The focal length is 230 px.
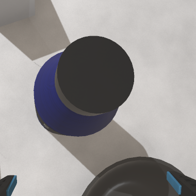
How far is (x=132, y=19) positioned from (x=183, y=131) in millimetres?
128

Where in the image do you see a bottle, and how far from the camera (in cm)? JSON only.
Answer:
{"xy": [83, 86], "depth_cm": 8.5}

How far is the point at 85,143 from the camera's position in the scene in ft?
0.703

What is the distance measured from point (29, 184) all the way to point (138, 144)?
0.109 meters

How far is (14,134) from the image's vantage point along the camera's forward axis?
0.654 feet

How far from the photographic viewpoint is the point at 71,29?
227 millimetres

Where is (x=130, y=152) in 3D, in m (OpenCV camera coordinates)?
(0.032, 0.053, 0.224)

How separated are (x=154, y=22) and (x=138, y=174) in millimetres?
158

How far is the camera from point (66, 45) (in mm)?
224

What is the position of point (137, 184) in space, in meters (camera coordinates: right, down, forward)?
(0.037, 0.081, 0.217)

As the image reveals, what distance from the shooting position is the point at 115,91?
0.088m

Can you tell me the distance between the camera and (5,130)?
0.649ft

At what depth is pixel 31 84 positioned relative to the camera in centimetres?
20.9

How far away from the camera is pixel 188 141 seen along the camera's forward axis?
242 mm

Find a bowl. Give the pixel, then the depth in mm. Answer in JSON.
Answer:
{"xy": [132, 191], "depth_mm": 215}
